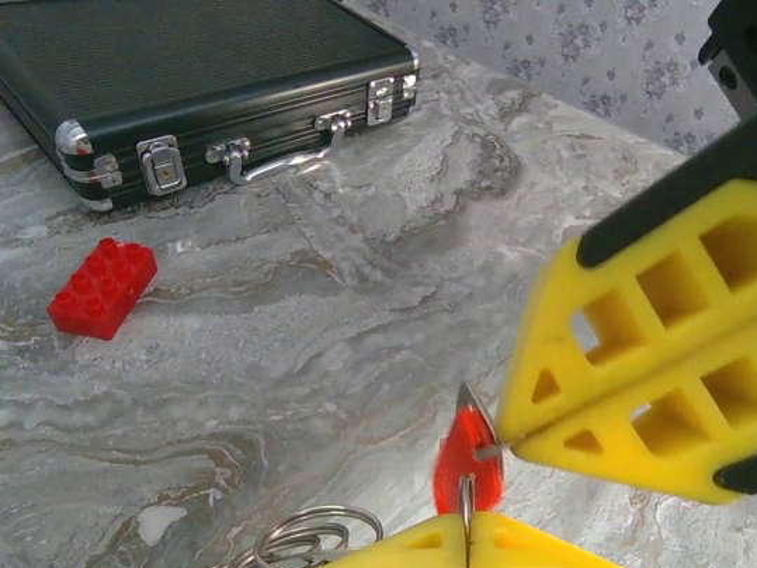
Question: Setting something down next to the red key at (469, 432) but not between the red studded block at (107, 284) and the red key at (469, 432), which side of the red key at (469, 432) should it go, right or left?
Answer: Right

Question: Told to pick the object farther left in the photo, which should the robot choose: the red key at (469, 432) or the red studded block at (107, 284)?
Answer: The red studded block

